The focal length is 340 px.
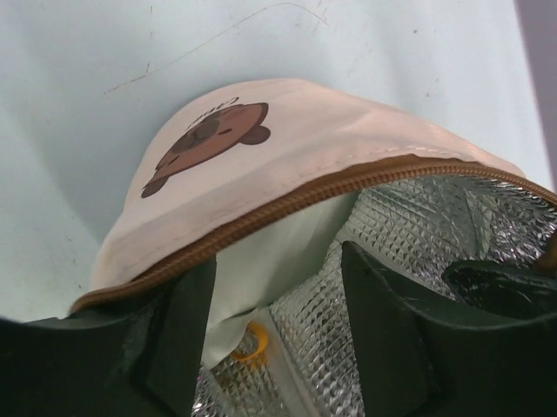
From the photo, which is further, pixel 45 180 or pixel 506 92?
pixel 506 92

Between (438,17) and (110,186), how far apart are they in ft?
0.996

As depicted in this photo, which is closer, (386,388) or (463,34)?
(386,388)

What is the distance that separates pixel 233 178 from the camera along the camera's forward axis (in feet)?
0.302

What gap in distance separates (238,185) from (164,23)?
0.167m

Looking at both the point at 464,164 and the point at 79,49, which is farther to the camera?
the point at 79,49

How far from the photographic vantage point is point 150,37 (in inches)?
7.95

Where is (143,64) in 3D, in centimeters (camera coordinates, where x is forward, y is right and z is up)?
(20.2, -8.3, 8.3)

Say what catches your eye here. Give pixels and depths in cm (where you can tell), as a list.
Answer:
- pale counter (79,122): 19.1 cm
- unzipped laundry bag (287,148)

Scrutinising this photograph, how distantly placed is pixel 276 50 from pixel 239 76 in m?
0.034

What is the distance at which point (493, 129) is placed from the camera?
0.354 m

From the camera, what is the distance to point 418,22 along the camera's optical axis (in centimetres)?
29.2

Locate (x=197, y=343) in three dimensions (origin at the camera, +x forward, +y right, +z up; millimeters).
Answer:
(118, -30, -49)

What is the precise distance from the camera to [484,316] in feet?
0.230

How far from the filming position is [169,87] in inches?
8.26

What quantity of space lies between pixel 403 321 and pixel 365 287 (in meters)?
0.033

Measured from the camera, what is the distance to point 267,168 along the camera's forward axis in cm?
8.9

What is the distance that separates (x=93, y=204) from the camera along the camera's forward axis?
0.199 meters
